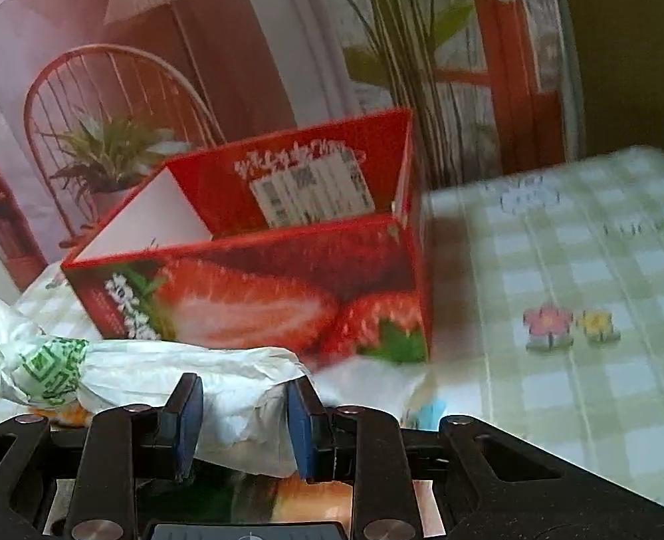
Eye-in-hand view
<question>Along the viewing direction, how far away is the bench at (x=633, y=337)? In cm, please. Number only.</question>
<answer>34.6</answer>
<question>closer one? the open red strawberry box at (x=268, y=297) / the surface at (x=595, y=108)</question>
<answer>open red strawberry box at (x=268, y=297)</answer>
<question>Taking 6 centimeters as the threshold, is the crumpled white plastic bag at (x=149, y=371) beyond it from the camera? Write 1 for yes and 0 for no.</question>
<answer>1</answer>
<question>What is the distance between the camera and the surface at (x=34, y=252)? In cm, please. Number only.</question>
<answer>101.4</answer>
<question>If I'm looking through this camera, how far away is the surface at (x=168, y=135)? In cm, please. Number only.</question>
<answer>74.4</answer>
